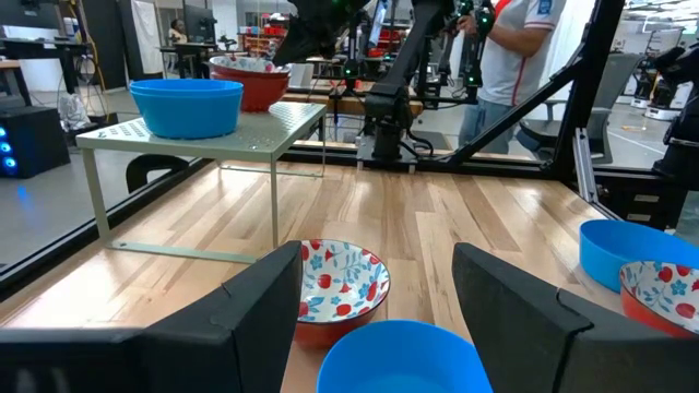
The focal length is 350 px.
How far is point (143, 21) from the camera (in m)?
3.527
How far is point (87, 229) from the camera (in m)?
0.447
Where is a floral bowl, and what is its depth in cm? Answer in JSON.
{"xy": [659, 283], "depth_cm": 33.8}
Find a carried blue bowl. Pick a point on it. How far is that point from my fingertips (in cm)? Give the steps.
Where the fingertips would meet: pixel (385, 261), depth ≈ 11.0 cm
Carried blue bowl: pixel (194, 114), depth ≈ 36.2 cm
Forward = object depth - fingertip depth = 36.2 - 11.0 = 25.2 cm
Right of the fingertips ≈ -17.2 cm
Down from the fingertips ≈ -10.7 cm
Straight-line distance = √(forward² + right² + down²) = √(25.2² + (-17.2)² + (-10.7)²) = 32.3 cm
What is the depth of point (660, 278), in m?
0.339
